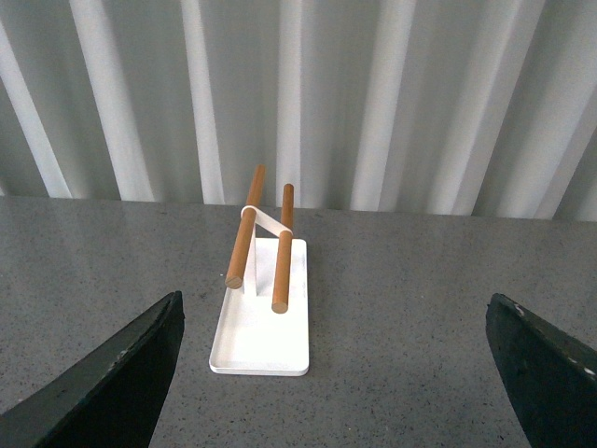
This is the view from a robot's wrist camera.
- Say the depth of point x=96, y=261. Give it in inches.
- About 21.5 in.
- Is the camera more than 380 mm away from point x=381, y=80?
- Yep.
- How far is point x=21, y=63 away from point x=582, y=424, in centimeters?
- About 74.5 cm.
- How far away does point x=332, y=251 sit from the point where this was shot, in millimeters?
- About 597 mm.
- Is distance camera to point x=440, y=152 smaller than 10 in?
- Nope.
